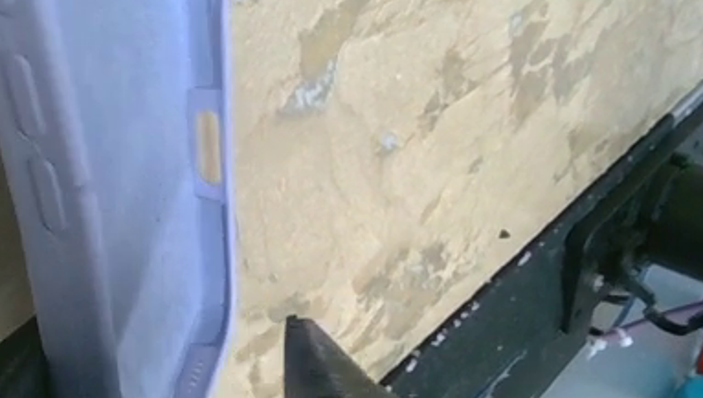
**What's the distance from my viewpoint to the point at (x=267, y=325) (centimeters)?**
23.3

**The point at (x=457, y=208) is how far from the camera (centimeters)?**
31.1

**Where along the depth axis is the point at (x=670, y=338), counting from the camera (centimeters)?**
74.4

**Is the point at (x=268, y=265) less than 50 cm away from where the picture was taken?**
Yes.

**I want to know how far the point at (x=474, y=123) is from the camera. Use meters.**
0.295

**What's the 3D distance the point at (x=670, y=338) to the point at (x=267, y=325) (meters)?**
0.599

